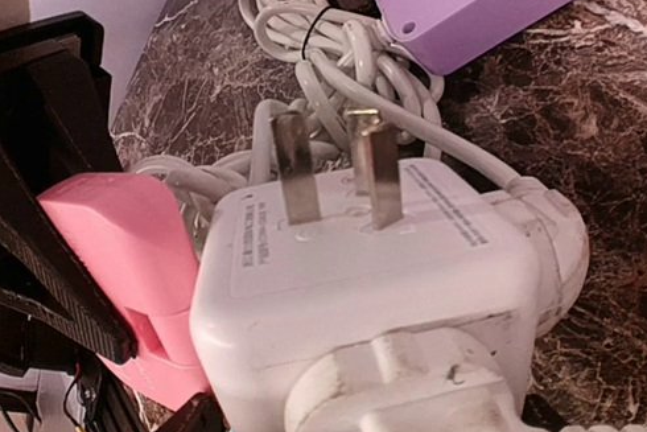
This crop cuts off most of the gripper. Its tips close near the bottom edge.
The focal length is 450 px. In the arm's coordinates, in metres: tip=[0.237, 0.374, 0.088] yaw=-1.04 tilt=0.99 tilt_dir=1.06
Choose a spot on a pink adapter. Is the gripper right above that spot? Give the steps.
Pink adapter: pixel (119, 219)
Where the gripper would land: (368, 420)
Gap right in the image ≈ -0.016 m
Gap up in the image ≈ 0.038 m
Image right, in the arm's axes = (cos(yaw), sin(yaw)) = (cos(-1.04), sin(-1.04)) = (0.506, -0.862)
Image up, in the arm's axes = (-sin(yaw), cos(yaw)) = (0.862, 0.506)
Move = gap right × image right + gap up × image up = -0.016 × (0.506, -0.862) + 0.038 × (0.862, 0.506) = (0.025, 0.033) m
Goal = tip + move = (0.237, 0.374) + (0.025, 0.033) = (0.262, 0.407) m
Distance to move = √(0.025² + 0.033²) = 0.041 m
Lined up (within 0.02 m)? 0.041 ≥ 0.02, so no
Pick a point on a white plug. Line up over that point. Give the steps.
White plug: pixel (316, 266)
Where the gripper would land: (368, 420)
Gap right in the image ≈ 0.015 m (measured parallel to the ground, though from here the point appears left of the landing spot)
Gap up in the image ≈ 0.029 m
Image right, in the arm's axes = (cos(yaw), sin(yaw)) = (cos(-1.04), sin(-1.04)) = (0.506, -0.862)
Image up, in the arm's axes = (-sin(yaw), cos(yaw)) = (0.862, 0.506)
Move = gap right × image right + gap up × image up = 0.015 × (0.506, -0.862) + 0.029 × (0.862, 0.506) = (0.033, 0.002) m
Goal = tip + move = (0.237, 0.374) + (0.033, 0.002) = (0.270, 0.376) m
Distance to move = √(0.033² + 0.002²) = 0.033 m
Already lined up (within 0.02 m)? 0.033 ≥ 0.02, so no
